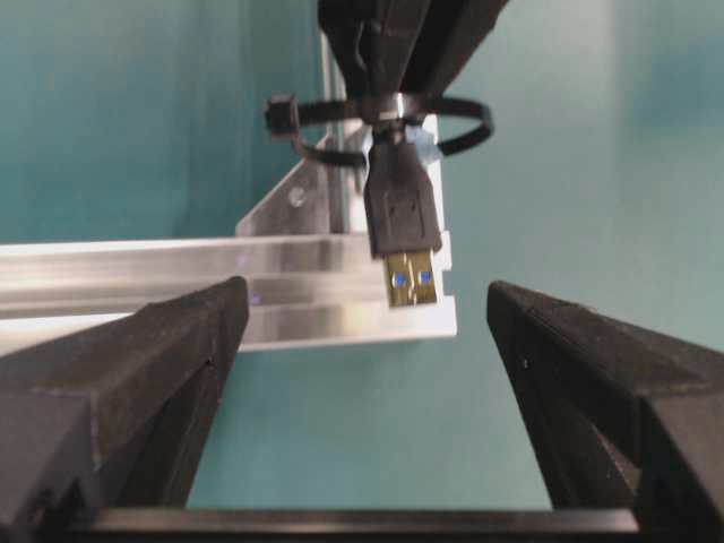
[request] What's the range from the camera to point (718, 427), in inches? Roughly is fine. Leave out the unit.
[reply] 3
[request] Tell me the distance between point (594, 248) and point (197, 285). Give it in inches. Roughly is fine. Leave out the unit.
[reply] 5
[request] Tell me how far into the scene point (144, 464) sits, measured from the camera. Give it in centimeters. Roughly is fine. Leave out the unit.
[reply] 13
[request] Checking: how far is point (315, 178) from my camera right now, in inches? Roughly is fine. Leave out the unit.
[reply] 8
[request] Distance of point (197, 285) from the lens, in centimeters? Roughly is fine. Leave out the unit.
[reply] 19
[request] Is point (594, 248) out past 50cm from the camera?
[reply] no
